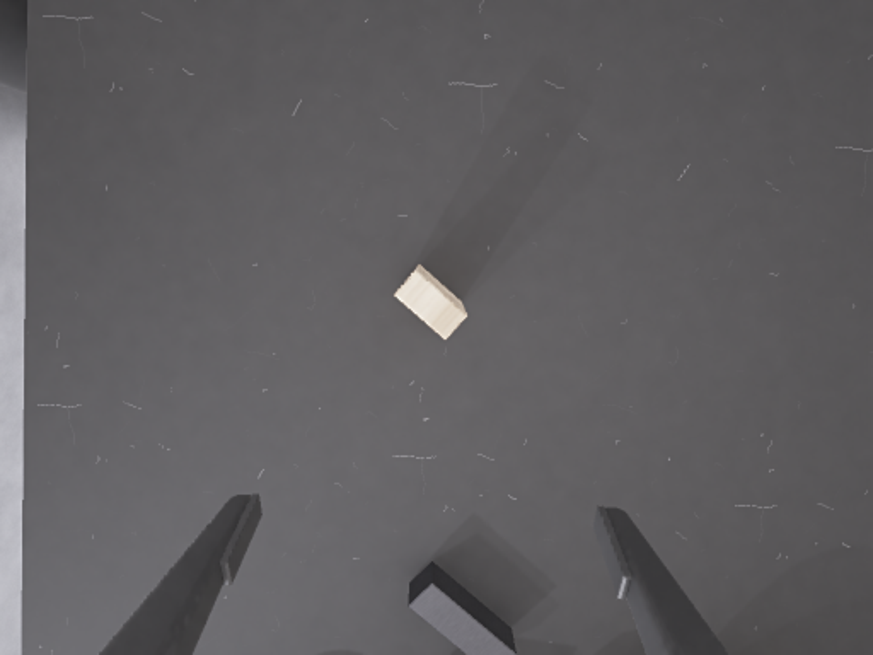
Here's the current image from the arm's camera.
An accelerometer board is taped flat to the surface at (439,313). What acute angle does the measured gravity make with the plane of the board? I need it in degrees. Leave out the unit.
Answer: 90
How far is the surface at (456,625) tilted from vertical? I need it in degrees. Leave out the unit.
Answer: 90
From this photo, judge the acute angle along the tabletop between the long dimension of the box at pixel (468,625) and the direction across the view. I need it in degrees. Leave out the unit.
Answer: 43
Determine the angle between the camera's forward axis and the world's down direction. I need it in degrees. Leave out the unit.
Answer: 10
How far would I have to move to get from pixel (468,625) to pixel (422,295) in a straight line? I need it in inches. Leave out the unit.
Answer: 9
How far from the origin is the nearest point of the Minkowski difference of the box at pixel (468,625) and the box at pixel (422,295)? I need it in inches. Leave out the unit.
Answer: 7
